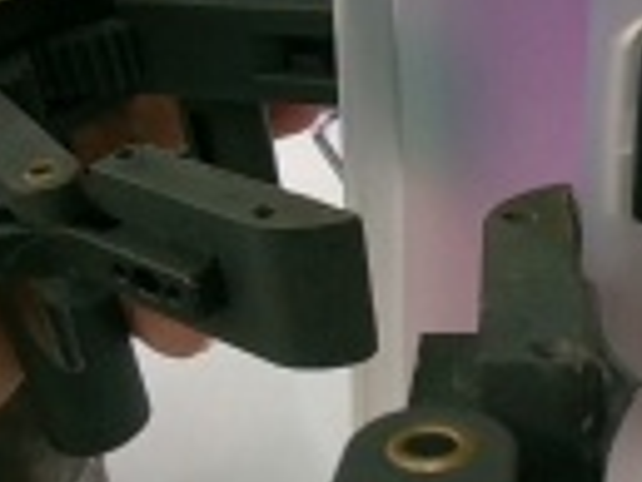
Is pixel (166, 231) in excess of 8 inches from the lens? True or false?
False
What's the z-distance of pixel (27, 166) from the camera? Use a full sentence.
The camera's distance to pixel (27, 166) comes out to 6.3 inches.
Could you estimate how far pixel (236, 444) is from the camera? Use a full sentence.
The photo places pixel (236, 444) at a depth of 16.1 inches.
